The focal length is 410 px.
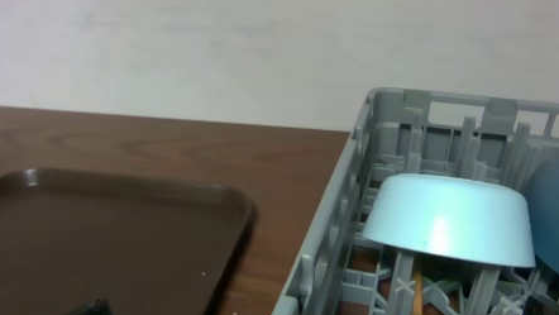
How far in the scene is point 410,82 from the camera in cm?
55.3

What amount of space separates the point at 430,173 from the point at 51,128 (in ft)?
1.773

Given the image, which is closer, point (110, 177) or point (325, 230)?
point (325, 230)

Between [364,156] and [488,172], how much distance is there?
151mm

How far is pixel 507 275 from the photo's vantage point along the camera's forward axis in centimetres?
30.7

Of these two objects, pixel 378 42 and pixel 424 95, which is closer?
pixel 424 95

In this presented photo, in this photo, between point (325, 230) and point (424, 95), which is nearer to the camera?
point (325, 230)

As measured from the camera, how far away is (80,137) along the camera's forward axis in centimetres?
60.2

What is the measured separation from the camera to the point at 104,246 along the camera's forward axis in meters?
0.381

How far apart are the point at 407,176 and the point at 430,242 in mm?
53

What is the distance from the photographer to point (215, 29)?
0.583m

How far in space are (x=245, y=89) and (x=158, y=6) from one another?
160 millimetres

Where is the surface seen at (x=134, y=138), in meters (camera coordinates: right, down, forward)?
(-0.202, -0.026, 0.595)

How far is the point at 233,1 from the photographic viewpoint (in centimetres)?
56.2

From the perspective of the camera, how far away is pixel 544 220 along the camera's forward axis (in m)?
0.280

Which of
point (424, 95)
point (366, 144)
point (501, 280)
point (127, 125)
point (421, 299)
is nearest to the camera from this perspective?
point (421, 299)

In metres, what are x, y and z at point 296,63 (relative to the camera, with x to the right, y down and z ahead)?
(0.025, -0.129, 0.578)

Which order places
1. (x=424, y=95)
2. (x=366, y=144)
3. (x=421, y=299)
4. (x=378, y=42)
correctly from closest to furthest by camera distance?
(x=421, y=299)
(x=366, y=144)
(x=424, y=95)
(x=378, y=42)

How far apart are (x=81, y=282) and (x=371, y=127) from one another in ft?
1.007

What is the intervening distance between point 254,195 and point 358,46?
0.818ft

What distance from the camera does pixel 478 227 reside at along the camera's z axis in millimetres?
241

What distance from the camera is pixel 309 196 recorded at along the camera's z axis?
44.9 centimetres

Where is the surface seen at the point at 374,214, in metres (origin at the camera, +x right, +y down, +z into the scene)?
(0.067, 0.040, 0.281)
